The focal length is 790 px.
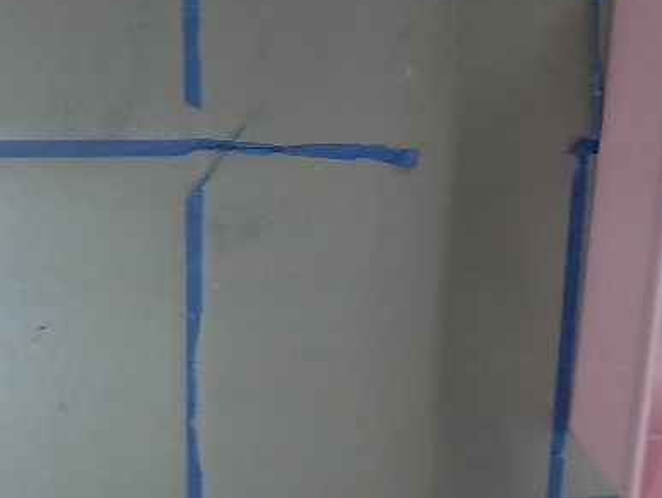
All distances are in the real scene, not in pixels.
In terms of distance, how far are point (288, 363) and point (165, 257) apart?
0.10 metres

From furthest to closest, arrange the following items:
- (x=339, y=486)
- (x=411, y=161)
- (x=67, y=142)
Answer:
(x=339, y=486), (x=411, y=161), (x=67, y=142)

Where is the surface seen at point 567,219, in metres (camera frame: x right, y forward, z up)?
(0.148, 0.512, 0.018)

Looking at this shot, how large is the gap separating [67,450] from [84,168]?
0.591ft

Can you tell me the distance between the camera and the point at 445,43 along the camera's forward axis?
1.580 feet

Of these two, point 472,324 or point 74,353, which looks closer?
point 74,353

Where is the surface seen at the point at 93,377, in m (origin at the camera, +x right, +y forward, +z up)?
(-0.149, 0.488, -0.080)

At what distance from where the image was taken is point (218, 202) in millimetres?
480

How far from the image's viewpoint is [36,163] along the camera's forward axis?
18.14 inches

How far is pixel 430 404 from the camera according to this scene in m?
0.52

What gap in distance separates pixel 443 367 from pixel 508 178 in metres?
0.13

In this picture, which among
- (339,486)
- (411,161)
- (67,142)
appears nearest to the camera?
(67,142)

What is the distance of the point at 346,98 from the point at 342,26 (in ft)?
0.14

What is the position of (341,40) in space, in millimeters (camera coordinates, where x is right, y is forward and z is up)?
(6, 473, 124)

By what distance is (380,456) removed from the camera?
0.52m

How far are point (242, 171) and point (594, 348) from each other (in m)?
0.24

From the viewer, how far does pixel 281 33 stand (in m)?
0.47

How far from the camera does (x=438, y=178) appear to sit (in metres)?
0.50

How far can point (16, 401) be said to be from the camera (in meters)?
0.48

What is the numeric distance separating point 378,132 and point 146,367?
0.20 m

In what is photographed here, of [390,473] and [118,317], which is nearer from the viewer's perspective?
[118,317]

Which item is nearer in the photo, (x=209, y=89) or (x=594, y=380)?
(x=209, y=89)

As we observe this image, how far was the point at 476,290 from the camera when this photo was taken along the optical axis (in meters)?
0.51
